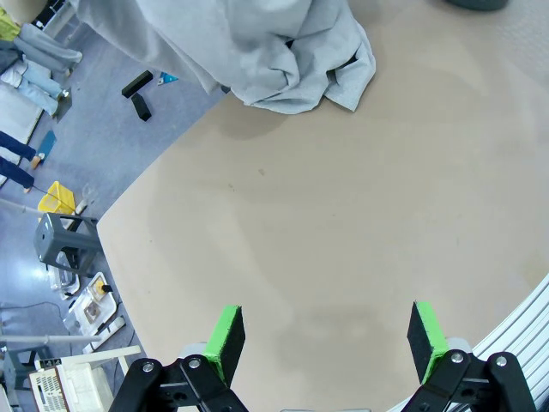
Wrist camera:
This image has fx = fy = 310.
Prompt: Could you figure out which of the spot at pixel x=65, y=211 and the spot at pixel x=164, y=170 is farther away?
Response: the spot at pixel x=65, y=211

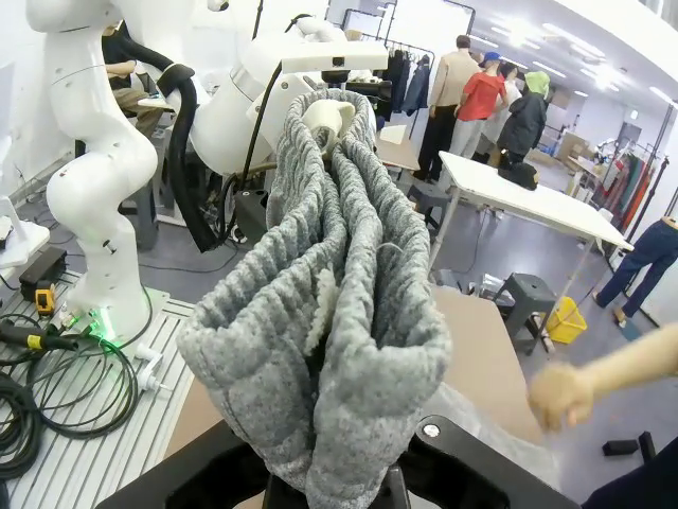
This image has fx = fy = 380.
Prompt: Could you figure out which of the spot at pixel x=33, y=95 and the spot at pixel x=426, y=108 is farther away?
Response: the spot at pixel x=426, y=108

